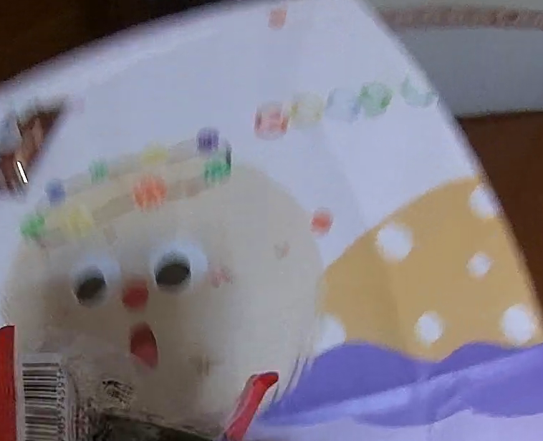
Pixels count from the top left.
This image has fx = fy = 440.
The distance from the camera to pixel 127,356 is 19 centimetres.
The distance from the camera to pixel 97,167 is 25 centimetres.
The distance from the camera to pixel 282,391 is 17 centimetres.
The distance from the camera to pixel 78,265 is 21 centimetres.
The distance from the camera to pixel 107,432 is 10 centimetres.
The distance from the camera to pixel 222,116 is 25 centimetres.
